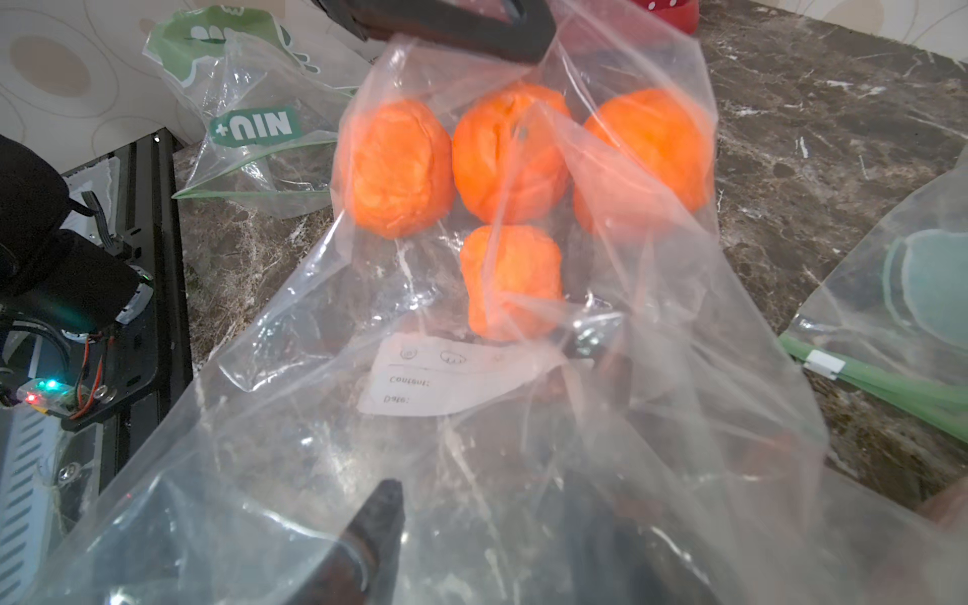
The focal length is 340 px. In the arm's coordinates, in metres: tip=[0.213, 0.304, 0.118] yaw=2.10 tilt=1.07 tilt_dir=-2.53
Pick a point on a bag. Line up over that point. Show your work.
Bag: at (529, 471)
Spot straight below the gripper: (512, 520)
Error right in the image ≈ 0.010 m
Error up in the image ≈ 0.022 m
Image right, in the arm's axes = (cos(yaw), sin(yaw)) = (cos(2.10), sin(2.10)) = (-0.505, 0.863)
Image up, in the arm's axes = (-sin(yaw), cos(yaw)) = (-0.863, -0.505)
Move = error right · image right + error up · image up = 0.010 · (-0.505, 0.863) + 0.022 · (-0.863, -0.505) = (-0.024, -0.002) m
Target = tip + move = (0.213, 0.304) + (-0.024, -0.002) = (0.189, 0.302) m
Distance to move = √((-0.024)² + (-0.002)²) = 0.024 m
Already lined up (within 0.02 m)? 0.024 ≥ 0.02, so no
